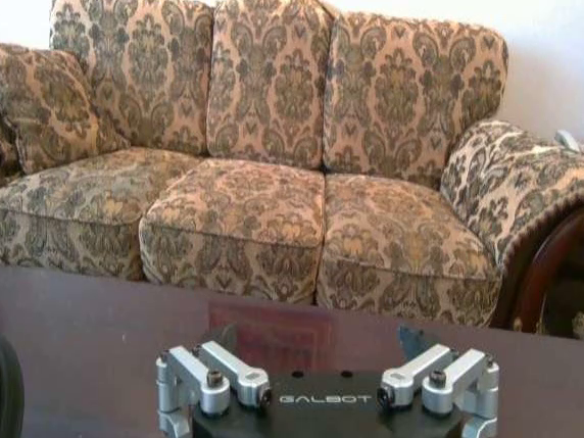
1. Estimate how far from the lens pixel <337, 133> is.
approx. 1.48 m
2. Locate the table and estimate the distance from the camera (metres). Not visible? Then just say "null".
<89, 322>, 0.56 m
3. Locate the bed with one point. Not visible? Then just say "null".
null
